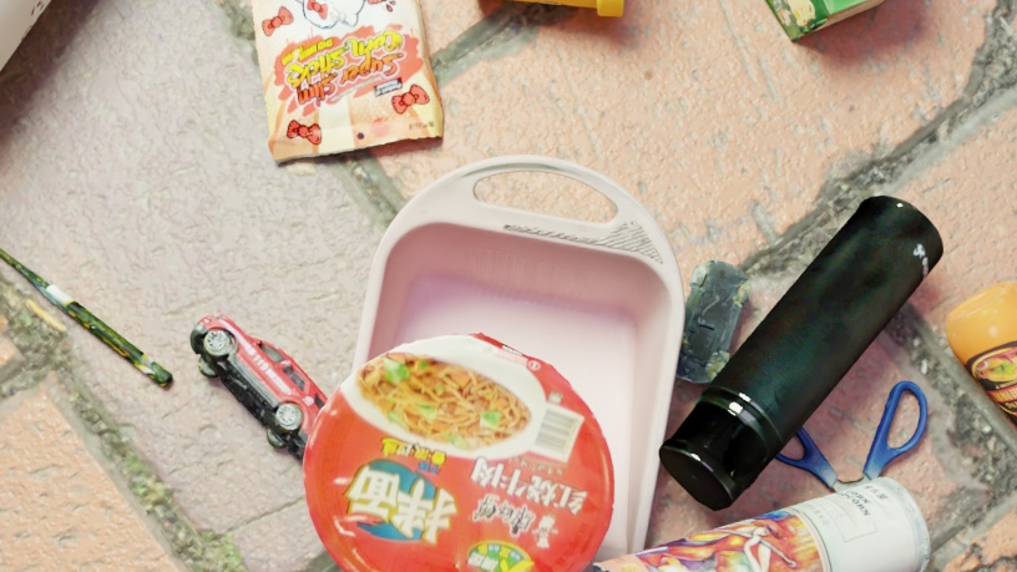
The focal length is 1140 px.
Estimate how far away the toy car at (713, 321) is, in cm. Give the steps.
Edges: (726, 262), (689, 382)
Real span parallel to the image plane ≈ 8.9 cm
Span in pixels = √((726 - 689)² + (382 - 262)²) = 126 px
Distance from the camera = focal length × real span / span in pixels = 1140 × 8.9 / 126 = 80.5 cm
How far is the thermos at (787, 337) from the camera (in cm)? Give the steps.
Edges: (918, 210), (683, 490)
Real span parallel to the image plane ≈ 25.0 cm
Span in pixels = √((918 - 683)² + (490 - 210)²) = 366 px
Distance from the camera = focal length × real span / span in pixels = 1140 × 25.0 / 366 = 77.9 cm
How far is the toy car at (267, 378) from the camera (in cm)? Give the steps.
Edges: (194, 326), (306, 443)
Real span parallel to the image plane ≈ 11.1 cm
Span in pixels = √((306 - 194)² + (443 - 326)²) = 162 px
Distance from the camera = focal length × real span / span in pixels = 1140 × 11.1 / 162 = 78.1 cm
